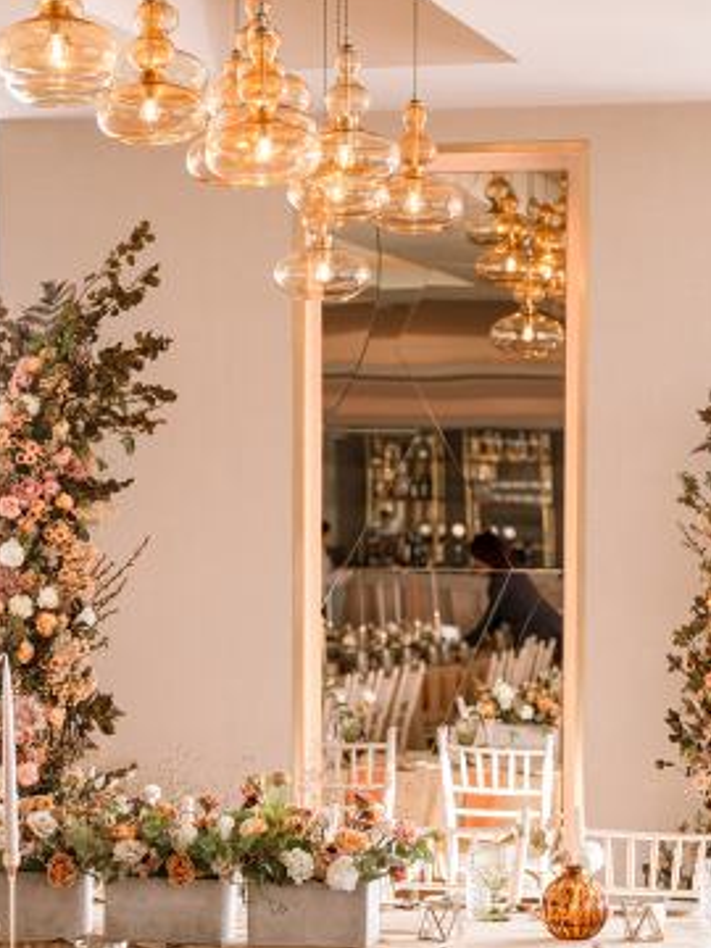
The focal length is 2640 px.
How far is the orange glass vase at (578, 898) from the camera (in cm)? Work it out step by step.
Opposite edges: (573, 863), (573, 942)
True span ≈ 20.2 cm
Span in the image = 942 - 863 = 79 px
Distance from the camera = focal length * true span / span in the image = 2640 * 20.2 / 79 = 675.0 cm
